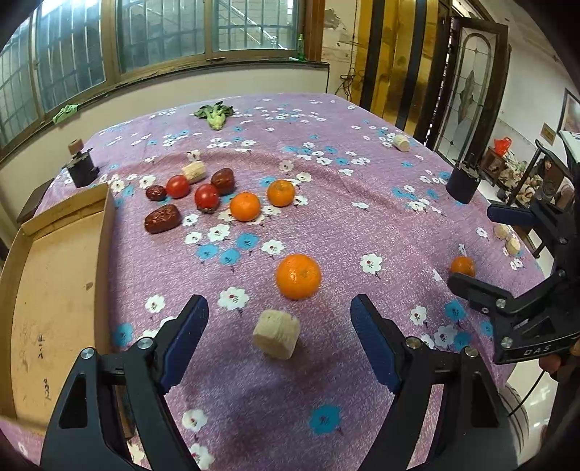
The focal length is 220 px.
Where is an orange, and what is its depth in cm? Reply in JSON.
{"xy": [299, 277], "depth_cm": 16.8}
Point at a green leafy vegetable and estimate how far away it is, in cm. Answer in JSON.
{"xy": [216, 113], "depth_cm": 45.3}
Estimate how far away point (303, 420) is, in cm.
11.4
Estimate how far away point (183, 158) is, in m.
0.32
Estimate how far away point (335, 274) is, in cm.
20.0
